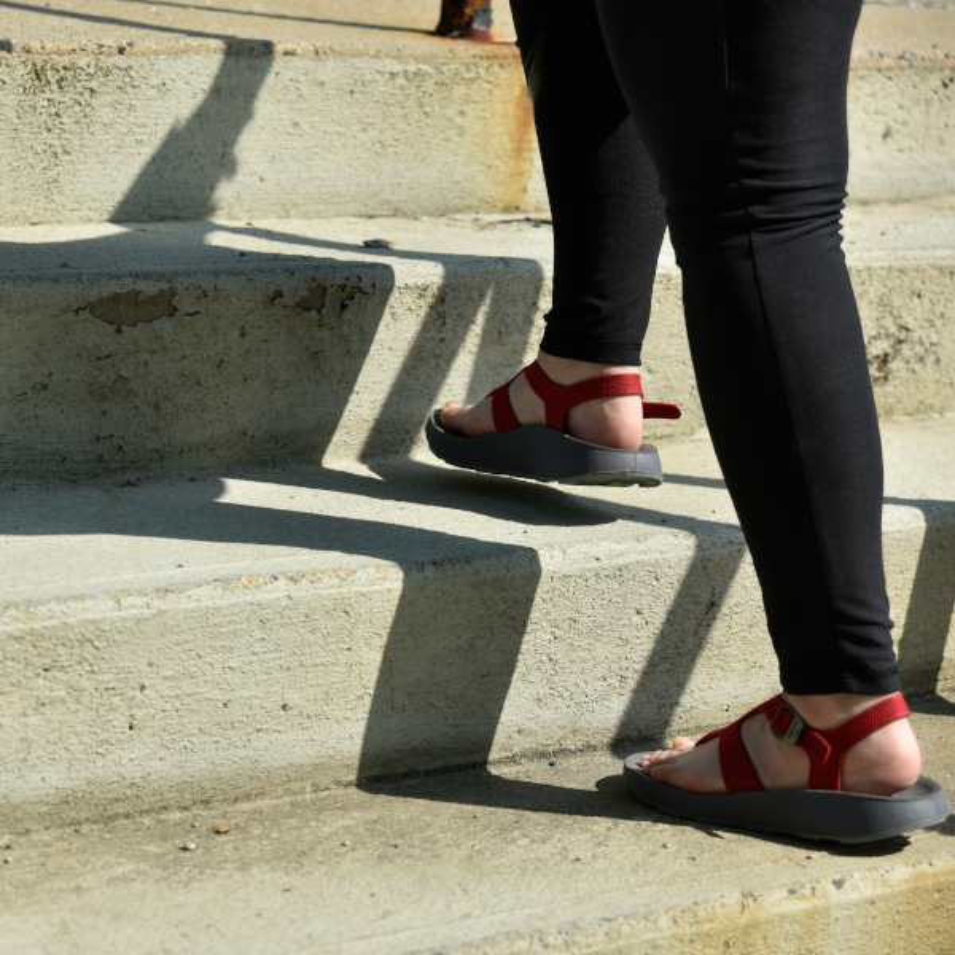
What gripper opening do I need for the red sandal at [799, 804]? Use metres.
0.10 metres.
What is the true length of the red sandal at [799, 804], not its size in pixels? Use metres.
0.26 metres.
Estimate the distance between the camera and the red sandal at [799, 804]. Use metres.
1.40 metres.
